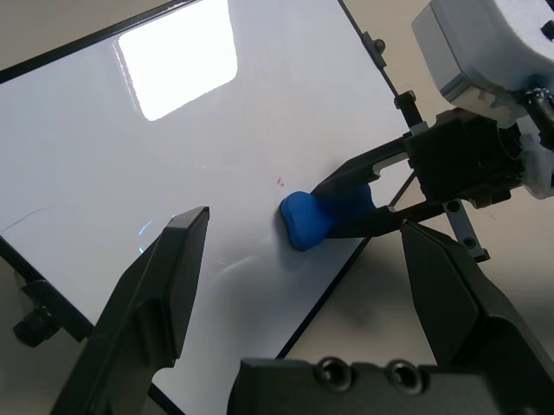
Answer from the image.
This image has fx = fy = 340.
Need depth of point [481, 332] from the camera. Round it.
8 centimetres

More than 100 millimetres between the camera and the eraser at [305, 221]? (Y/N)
Y

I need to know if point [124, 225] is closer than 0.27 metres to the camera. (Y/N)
Y

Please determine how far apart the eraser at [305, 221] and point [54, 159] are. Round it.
15 centimetres

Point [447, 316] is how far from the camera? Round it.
9 centimetres

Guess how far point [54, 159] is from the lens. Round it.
17 centimetres

